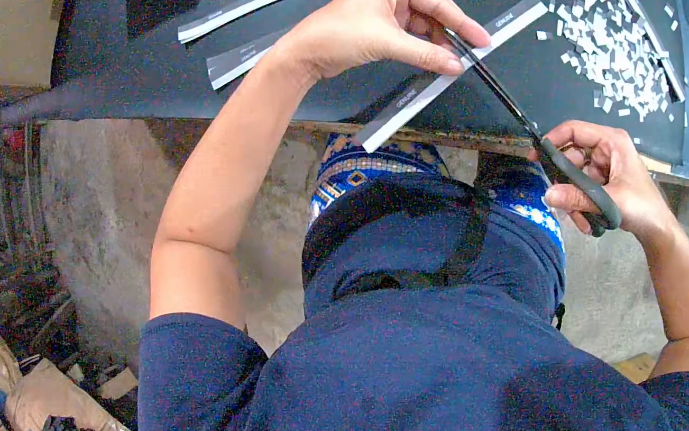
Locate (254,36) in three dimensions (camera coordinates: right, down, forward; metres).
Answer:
(-0.100, -0.183, 0.293)

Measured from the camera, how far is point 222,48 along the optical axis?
29.8cm

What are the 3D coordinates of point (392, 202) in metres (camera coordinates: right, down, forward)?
(0.057, -0.015, 0.377)

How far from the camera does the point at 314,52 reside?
0.190 m

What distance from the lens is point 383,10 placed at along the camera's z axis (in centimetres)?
17.8

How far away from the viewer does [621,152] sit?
0.554 ft

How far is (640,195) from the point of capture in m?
0.155

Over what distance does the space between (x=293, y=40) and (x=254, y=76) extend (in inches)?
1.44

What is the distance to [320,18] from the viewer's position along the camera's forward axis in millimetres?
182

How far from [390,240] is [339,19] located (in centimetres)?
23.2

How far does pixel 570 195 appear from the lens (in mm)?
179

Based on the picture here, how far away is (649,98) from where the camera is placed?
0.240m

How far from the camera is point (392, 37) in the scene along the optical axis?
0.599 feet

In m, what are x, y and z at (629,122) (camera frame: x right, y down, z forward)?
(0.329, -0.101, 0.255)
